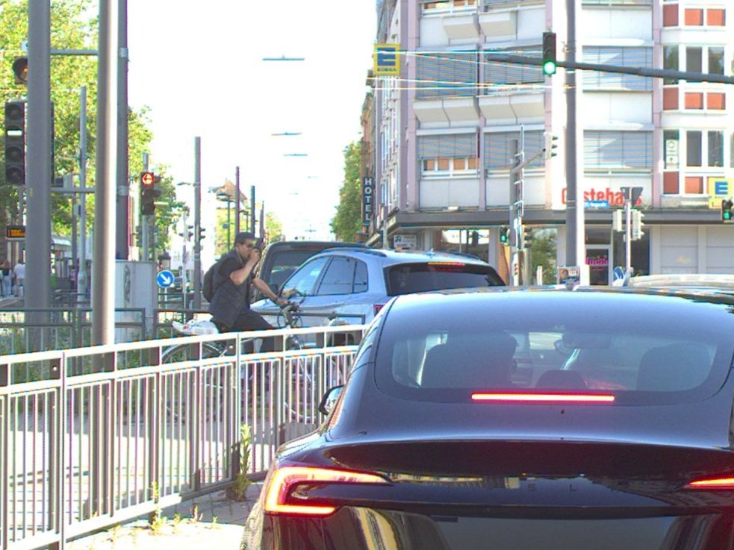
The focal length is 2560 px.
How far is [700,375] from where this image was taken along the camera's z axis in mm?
7484

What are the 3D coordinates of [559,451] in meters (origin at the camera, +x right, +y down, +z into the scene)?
(0.52, 0.47, 6.86)

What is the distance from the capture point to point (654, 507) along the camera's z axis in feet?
22.4

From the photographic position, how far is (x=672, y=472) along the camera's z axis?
6.85m

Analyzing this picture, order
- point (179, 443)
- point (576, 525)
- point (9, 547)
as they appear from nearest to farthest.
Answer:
point (576, 525)
point (9, 547)
point (179, 443)

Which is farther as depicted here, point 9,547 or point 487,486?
point 9,547

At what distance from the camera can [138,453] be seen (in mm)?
12698

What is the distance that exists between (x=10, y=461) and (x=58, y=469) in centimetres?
65

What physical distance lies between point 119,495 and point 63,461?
914 mm

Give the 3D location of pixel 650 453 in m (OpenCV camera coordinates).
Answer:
(0.76, 0.48, 6.83)

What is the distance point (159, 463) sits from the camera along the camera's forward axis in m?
13.0

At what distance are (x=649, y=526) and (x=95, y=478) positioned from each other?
221 inches

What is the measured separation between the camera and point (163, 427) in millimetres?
12934

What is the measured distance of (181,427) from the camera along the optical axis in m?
13.2

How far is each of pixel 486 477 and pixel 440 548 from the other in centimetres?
39

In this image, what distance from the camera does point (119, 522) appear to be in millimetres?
12538

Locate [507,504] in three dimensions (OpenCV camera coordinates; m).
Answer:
(0.38, 0.61, 6.84)

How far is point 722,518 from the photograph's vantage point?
677 cm

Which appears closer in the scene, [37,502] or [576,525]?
[576,525]

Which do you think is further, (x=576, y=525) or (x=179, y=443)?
(x=179, y=443)

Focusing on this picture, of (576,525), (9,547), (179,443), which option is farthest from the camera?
(179,443)

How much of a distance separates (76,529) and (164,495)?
132cm

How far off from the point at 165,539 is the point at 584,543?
6132 mm
